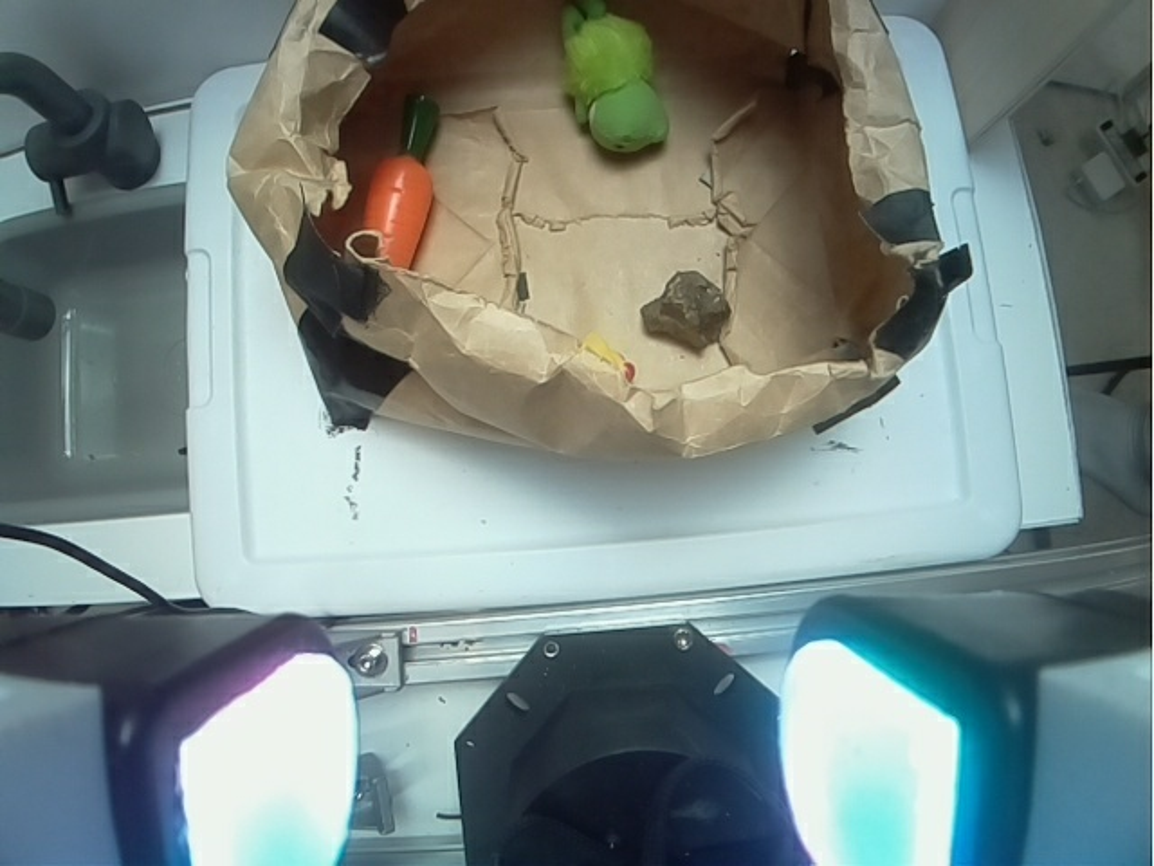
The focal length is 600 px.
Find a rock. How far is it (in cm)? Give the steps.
Location: (686, 305)
Opposite edges: (664, 292), (716, 342)
Size in pixels = √((716 - 664)² + (342 - 292)²) = 72 px
True size ≈ 3.5 cm
Distance = focal length × true size / size in pixels = 600 × 3.5 / 72 = 29.2 cm
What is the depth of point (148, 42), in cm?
31.3
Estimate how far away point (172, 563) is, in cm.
33.2
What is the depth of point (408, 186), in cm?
28.5
